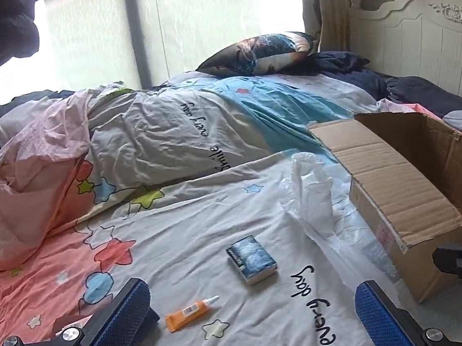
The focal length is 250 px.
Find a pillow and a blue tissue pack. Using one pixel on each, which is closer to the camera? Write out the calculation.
Pillow: pixel (262, 51), depth ≈ 70.0 cm
Blue tissue pack: pixel (251, 259), depth ≈ 32.6 cm
Comparison: 32.6 < 70.0
Closer: blue tissue pack
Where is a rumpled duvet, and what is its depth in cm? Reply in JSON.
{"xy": [119, 143], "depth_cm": 47.6}
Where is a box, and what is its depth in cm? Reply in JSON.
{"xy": [388, 179], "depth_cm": 21.8}
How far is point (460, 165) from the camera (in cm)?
30.3
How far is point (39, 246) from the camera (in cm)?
38.4
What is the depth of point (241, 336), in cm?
26.5
